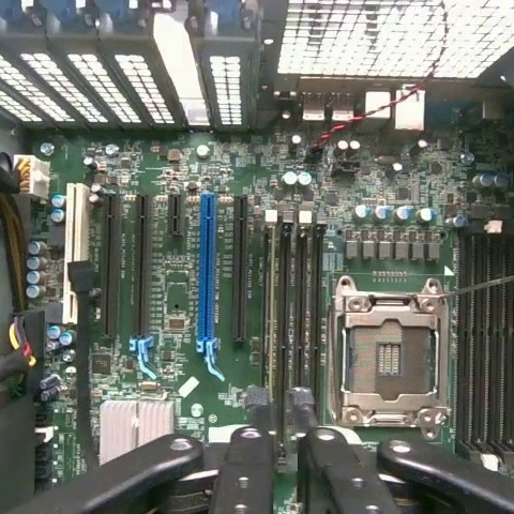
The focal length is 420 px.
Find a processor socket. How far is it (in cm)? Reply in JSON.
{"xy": [388, 337], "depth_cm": 26.7}
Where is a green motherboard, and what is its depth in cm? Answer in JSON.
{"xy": [271, 170], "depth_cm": 27.2}
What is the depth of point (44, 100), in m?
0.228
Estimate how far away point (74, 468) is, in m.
0.268
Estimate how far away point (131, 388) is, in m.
0.270
